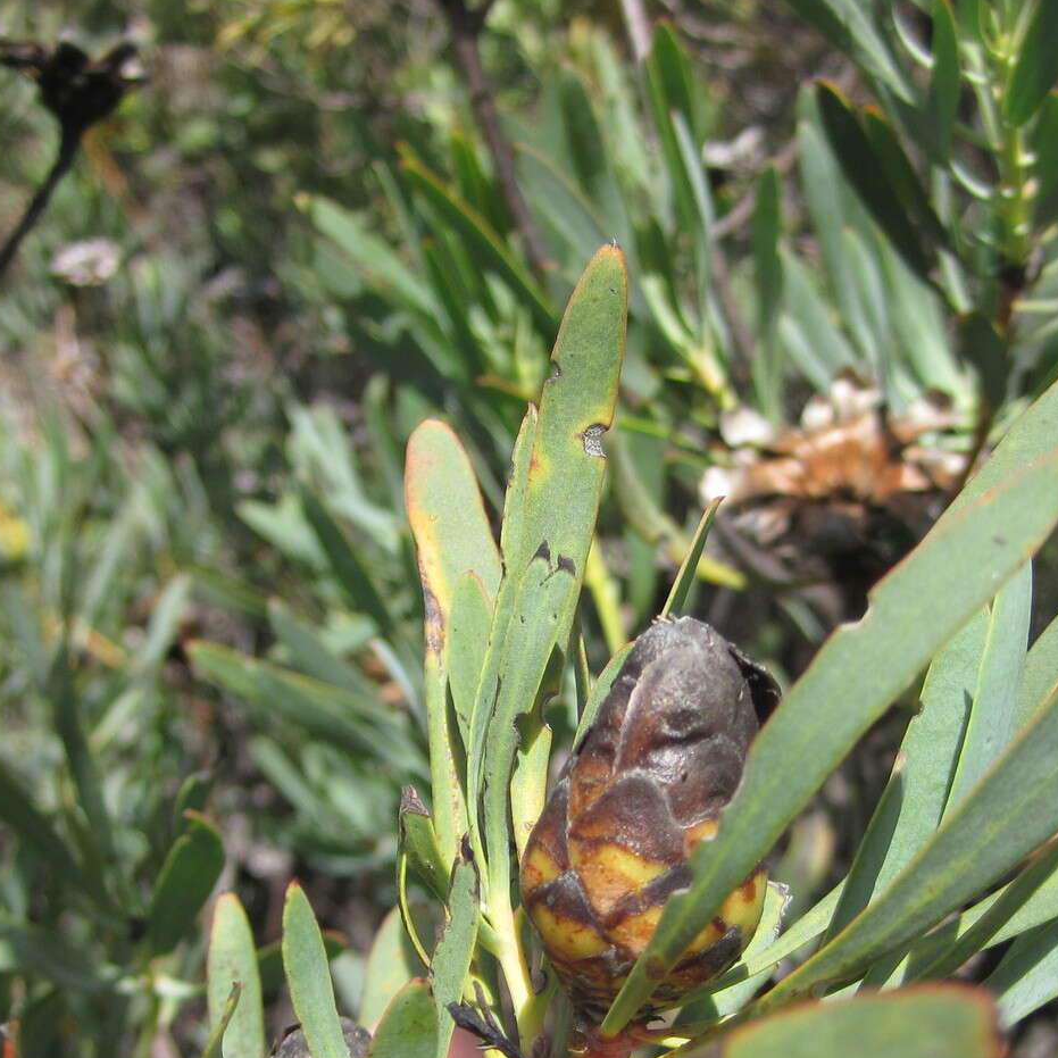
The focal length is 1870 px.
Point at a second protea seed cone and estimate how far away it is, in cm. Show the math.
Position in the image: (647, 816)
Edge pixels: (586, 1016), (702, 621)
Span in pixels = sqrt((702 - 586)^2 + (1016 - 621)^2) = 412 px
True span: about 4.5 cm
Distance = focal length * true span / span in pixels = 1870 * 4.5 / 412 = 20.4 cm
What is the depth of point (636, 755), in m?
0.204
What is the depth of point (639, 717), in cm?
20.5
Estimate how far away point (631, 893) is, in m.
0.201
